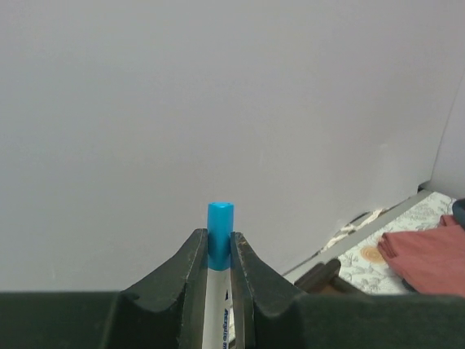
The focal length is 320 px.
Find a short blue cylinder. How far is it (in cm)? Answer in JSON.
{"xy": [220, 227], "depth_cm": 14.6}
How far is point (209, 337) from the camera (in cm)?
14.4
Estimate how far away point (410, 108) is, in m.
0.515
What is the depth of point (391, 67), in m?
0.443
